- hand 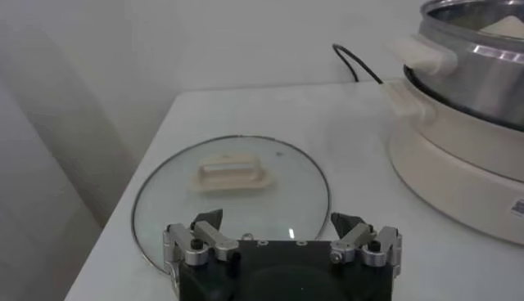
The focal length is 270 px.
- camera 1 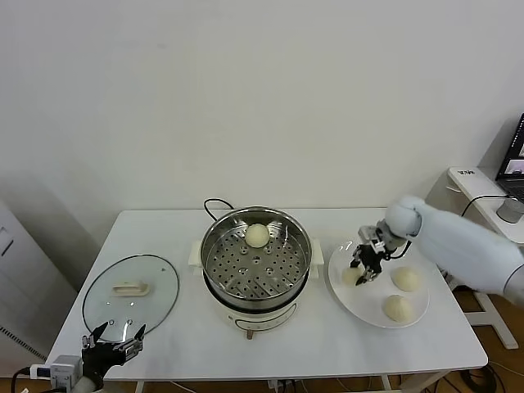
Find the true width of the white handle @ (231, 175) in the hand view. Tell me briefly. roughly 5.0 cm
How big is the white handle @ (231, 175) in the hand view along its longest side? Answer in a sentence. I'd put the white handle @ (231, 175) in the hand view at 9.6 cm.
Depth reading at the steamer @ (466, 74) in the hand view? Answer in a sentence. I'd say 27.1 cm.
